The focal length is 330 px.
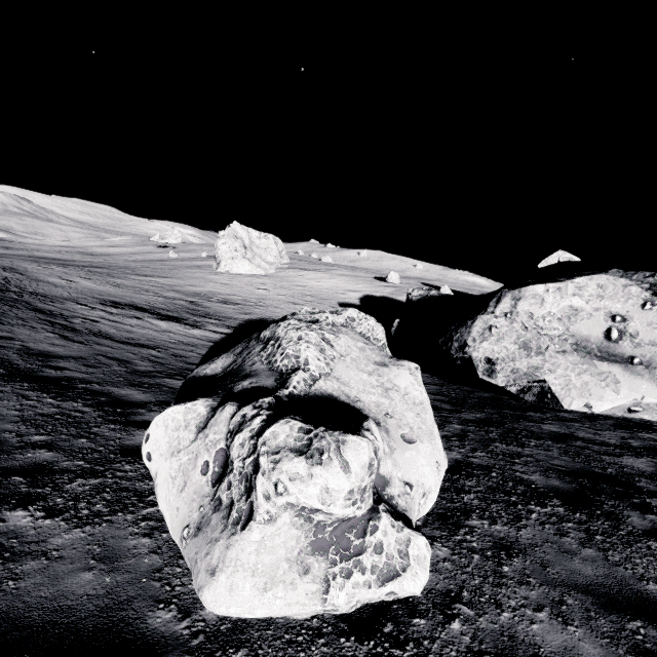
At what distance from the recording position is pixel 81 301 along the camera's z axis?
18609 mm

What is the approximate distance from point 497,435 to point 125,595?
9071 millimetres

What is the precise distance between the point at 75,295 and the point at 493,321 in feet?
75.6

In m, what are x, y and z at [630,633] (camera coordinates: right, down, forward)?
(3.19, 3.22, 3.47)

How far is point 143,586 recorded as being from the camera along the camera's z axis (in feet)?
9.95

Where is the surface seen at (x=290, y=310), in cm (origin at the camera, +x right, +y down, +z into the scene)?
(-370, -173, 3159)

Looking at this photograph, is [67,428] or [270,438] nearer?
[270,438]

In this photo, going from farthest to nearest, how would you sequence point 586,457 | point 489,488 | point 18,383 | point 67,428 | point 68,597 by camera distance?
point 586,457
point 18,383
point 489,488
point 67,428
point 68,597

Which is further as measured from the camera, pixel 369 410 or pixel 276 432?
pixel 369 410

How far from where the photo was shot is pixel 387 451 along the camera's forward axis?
381 cm

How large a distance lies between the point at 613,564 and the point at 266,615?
16.2ft

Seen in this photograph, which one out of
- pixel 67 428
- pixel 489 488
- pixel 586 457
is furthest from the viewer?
pixel 586 457

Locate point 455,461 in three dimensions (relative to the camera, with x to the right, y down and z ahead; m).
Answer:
(2.74, 2.87, 7.10)

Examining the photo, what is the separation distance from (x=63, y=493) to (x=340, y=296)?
3725cm

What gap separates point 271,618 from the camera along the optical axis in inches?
117

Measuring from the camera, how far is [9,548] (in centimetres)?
315

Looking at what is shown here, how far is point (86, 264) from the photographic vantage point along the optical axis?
39.8 meters

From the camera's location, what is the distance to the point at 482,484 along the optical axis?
6.27m

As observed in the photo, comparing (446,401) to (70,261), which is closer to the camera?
(446,401)

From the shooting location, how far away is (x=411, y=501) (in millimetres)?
3762

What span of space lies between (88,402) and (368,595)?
6.55m

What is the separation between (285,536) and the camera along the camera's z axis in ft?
8.82

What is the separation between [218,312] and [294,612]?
2444cm
